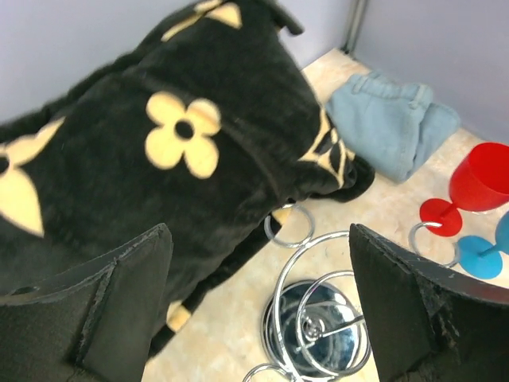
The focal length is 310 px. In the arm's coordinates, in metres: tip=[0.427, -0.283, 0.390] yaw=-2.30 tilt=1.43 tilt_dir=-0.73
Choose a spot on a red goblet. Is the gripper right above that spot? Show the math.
Red goblet: pixel (488, 177)
Spot straight below the gripper: (266, 333)
Offset right in the image ≈ 0.317 m
Offset up in the image ≈ 0.185 m
Image right, in the arm's axes = (cos(yaw), sin(yaw)) = (cos(-2.30), sin(-2.30)) = (-0.666, -0.746)
Image up, in the arm's axes = (-sin(yaw), cos(yaw)) = (0.746, -0.666)
Move = offset right × image right + offset up × image up = 0.317 × (-0.666, -0.746) + 0.185 × (0.746, -0.666) = (-0.073, -0.360) m
New position = tip + move = (0.427, -0.283) + (-0.073, -0.360) = (0.354, -0.643) m
Distance to move = √((-0.073)² + (-0.360)²) = 0.367 m
Lined up (within 0.02 m)? 0.367 ≥ 0.02, so no
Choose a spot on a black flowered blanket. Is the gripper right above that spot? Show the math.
Black flowered blanket: pixel (195, 134)
Spot straight below the gripper: (266, 333)
Offset right in the image ≈ -0.080 m
Offset up in the image ≈ 0.186 m
Image right, in the arm's axes = (cos(yaw), sin(yaw)) = (cos(-2.30), sin(-2.30)) = (-0.666, -0.746)
Image up, in the arm's axes = (-sin(yaw), cos(yaw)) = (0.746, -0.666)
Move = offset right × image right + offset up × image up = -0.080 × (-0.666, -0.746) + 0.186 × (0.746, -0.666) = (0.192, -0.064) m
New position = tip + move = (0.427, -0.283) + (0.192, -0.064) = (0.619, -0.347) m
Distance to move = √(0.192² + (-0.064)²) = 0.202 m
Lined up (within 0.02 m)? 0.202 ≥ 0.02, so no
